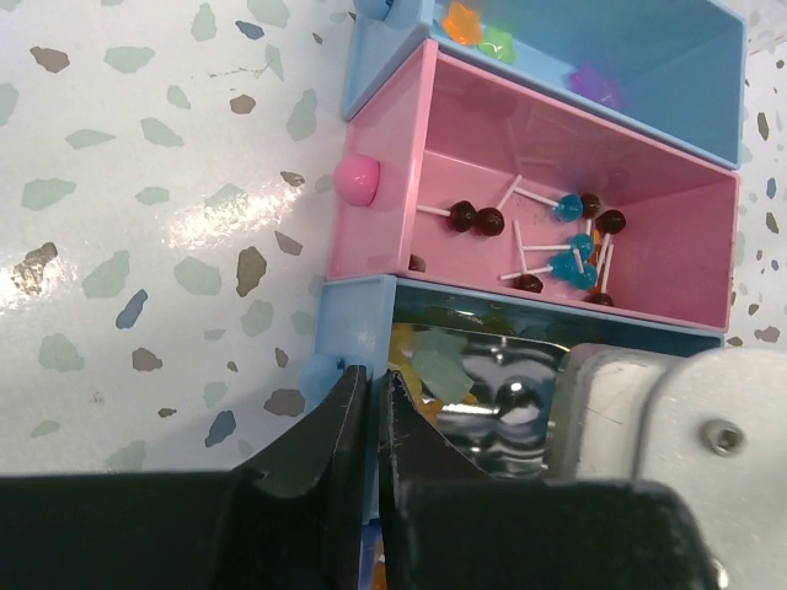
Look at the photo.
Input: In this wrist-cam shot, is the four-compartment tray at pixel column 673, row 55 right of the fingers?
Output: yes
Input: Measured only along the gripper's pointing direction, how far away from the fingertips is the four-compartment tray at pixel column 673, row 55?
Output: 17.8 centimeters
